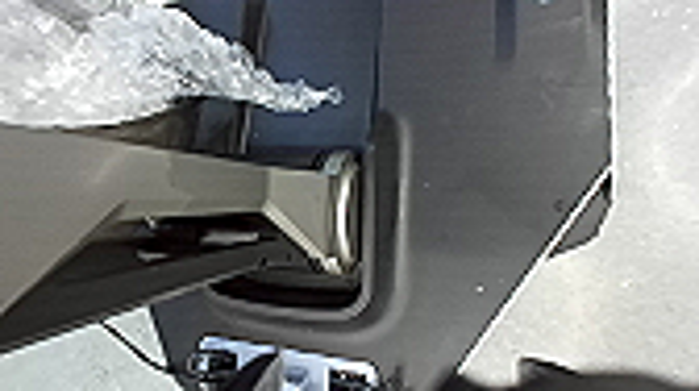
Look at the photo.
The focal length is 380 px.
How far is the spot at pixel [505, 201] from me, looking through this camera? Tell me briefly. From the lens, the spot at pixel [505, 201] is about 36.0 cm away.
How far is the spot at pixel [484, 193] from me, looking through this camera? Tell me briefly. From the lens, the spot at pixel [484, 193] is about 36.6 cm away.
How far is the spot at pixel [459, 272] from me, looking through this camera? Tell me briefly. From the lens, the spot at pixel [459, 272] is about 36.5 cm away.
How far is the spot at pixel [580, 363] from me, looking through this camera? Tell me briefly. From the lens, the spot at pixel [580, 363] is about 59.8 cm away.
